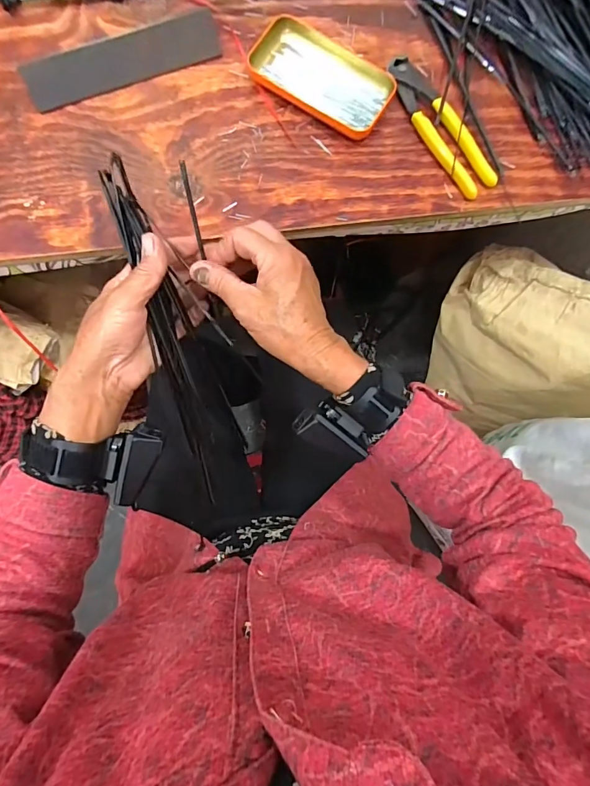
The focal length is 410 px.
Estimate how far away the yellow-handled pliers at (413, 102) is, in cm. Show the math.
Opposite edges: (402, 57), (489, 188)
Real size across the line of sight ≈ 16.5 cm
Size in pixels = √((489 − 402)² + (188 − 57)²) = 157 px
Depth = focal length × real size ÷ size in pixels = 410 × 16.5 ÷ 157 = 43.1 cm
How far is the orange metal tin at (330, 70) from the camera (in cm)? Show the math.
Opposite edges: (257, 40), (382, 115)
Real size across the line of sight ≈ 15.2 cm
Size in pixels = √((382 − 257)² + (115 − 40)²) = 146 px
Depth = focal length × real size ÷ size in pixels = 410 × 15.2 ÷ 146 = 42.7 cm
